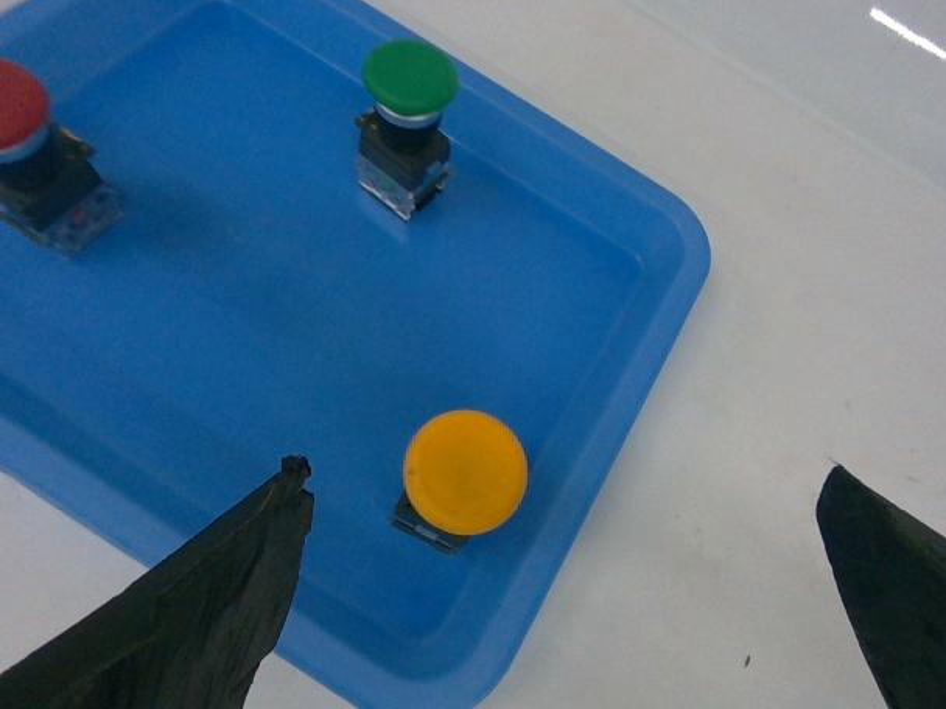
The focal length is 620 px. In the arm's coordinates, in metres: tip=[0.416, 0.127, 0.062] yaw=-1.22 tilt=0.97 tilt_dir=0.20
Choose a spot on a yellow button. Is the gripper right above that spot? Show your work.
Yellow button: at (464, 461)
Where the gripper would land: (447, 572)
Error right in the image: about -0.005 m (measured in the arm's xy plane; from this camera angle, the point appears right of the landing spot)
Error up in the image: about 0.025 m
Image right, in the arm's axes = (cos(yaw), sin(yaw)) = (cos(-1.22), sin(-1.22)) = (0.344, -0.939)
Image up, in the arm's axes = (-sin(yaw), cos(yaw)) = (0.939, 0.344)
Move = error right * image right + error up * image up = -0.005 * (0.344, -0.939) + 0.025 * (0.939, 0.344) = (0.022, 0.013) m
Target = tip + move = (0.416, 0.127) + (0.022, 0.013) = (0.438, 0.140) m
Length of the move = sqrt(0.022^2 + 0.013^2) = 0.026 m
Lined up (within 0.02 m)? 0.026 >= 0.02, so no
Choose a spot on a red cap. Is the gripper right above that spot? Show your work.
Red cap: at (22, 101)
Where the gripper would land: (447, 572)
Error right in the image: about -0.156 m
Error up in the image: about 0.135 m
Image right, in the arm's axes = (cos(yaw), sin(yaw)) = (cos(-1.22), sin(-1.22)) = (0.344, -0.939)
Image up, in the arm's axes = (-sin(yaw), cos(yaw)) = (0.939, 0.344)
Move = error right * image right + error up * image up = -0.156 * (0.344, -0.939) + 0.135 * (0.939, 0.344) = (0.073, 0.193) m
Target = tip + move = (0.416, 0.127) + (0.073, 0.193) = (0.489, 0.320) m
Length of the move = sqrt(0.073^2 + 0.193^2) = 0.206 m
Lined up (within 0.02 m)? 0.206 >= 0.02, so no
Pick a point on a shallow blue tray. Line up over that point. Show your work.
Shallow blue tray: at (260, 316)
Where the gripper would land: (447, 572)
Error right in the image: about -0.087 m
Error up in the image: about 0.101 m
Image right, in the arm's axes = (cos(yaw), sin(yaw)) = (cos(-1.22), sin(-1.22)) = (0.344, -0.939)
Image up, in the arm's axes = (-sin(yaw), cos(yaw)) = (0.939, 0.344)
Move = error right * image right + error up * image up = -0.087 * (0.344, -0.939) + 0.101 * (0.939, 0.344) = (0.065, 0.116) m
Target = tip + move = (0.416, 0.127) + (0.065, 0.116) = (0.481, 0.243) m
Length of the move = sqrt(0.065^2 + 0.116^2) = 0.133 m
Already lined up (within 0.02 m)? 0.133 >= 0.02, so no
